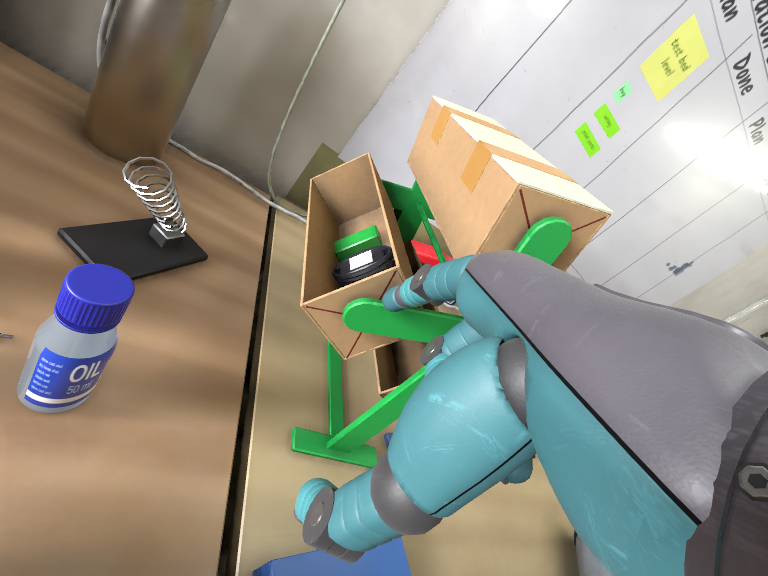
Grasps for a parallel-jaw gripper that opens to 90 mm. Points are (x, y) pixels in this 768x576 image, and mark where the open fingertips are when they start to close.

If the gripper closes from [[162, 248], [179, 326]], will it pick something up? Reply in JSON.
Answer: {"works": false, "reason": "misses"}

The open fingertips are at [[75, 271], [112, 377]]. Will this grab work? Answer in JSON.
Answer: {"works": true}

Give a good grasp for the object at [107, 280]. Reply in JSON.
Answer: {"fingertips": [[19, 308], [140, 334]]}

